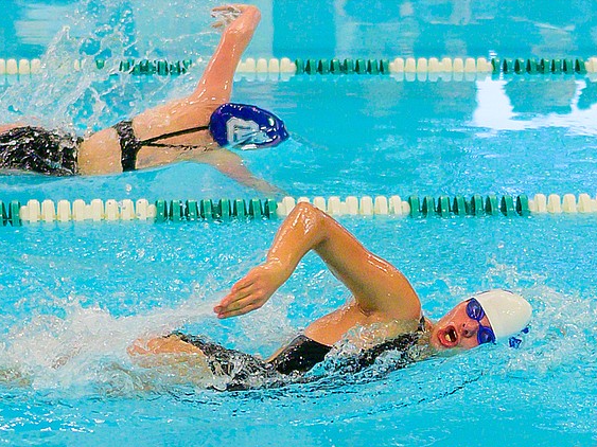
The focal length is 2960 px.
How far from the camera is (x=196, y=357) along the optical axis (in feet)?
21.8

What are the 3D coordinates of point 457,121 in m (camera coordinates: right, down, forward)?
(0.63, -0.41, 11.73)

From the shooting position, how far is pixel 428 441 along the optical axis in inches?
258

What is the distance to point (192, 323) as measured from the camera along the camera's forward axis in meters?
7.47

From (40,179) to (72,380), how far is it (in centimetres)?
328

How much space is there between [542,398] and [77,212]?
2914mm

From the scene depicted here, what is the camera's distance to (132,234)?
9.24 m

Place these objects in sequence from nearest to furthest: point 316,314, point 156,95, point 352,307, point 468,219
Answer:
1. point 352,307
2. point 316,314
3. point 468,219
4. point 156,95

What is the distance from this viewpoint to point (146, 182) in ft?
33.1

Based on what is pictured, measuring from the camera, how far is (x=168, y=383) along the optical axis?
21.9ft

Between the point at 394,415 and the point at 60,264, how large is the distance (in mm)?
2219

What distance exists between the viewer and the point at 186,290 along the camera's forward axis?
824cm

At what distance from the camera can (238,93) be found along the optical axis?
12.4 metres

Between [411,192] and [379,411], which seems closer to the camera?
[379,411]

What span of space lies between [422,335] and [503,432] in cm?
29

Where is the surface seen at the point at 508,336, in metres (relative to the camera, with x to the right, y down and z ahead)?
(0.48, 0.26, 6.78)

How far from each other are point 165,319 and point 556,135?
165 inches

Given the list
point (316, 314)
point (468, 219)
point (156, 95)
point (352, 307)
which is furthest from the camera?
point (156, 95)

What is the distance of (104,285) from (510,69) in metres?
5.07

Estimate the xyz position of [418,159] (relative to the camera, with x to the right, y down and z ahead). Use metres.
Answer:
(0.43, -0.23, 10.74)

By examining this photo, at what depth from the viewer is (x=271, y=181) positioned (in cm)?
1018

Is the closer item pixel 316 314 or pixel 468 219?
pixel 316 314

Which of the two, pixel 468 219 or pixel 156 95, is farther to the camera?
pixel 156 95
